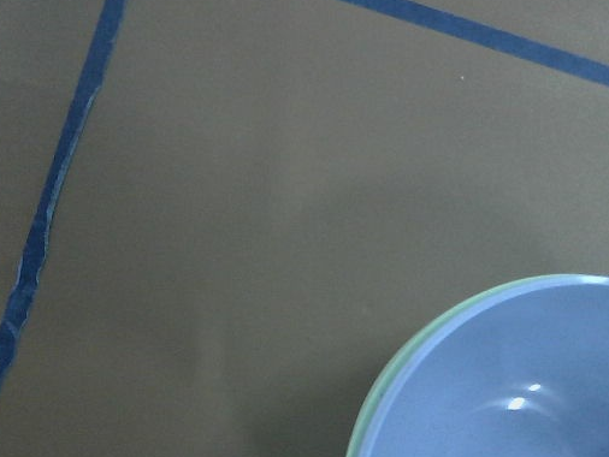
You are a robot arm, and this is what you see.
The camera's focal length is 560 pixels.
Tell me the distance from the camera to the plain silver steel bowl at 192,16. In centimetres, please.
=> This photo doesn't show any plain silver steel bowl.
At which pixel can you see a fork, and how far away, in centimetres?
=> I don't see a fork.
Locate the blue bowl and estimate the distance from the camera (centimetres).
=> 544,419, 21.9 cm
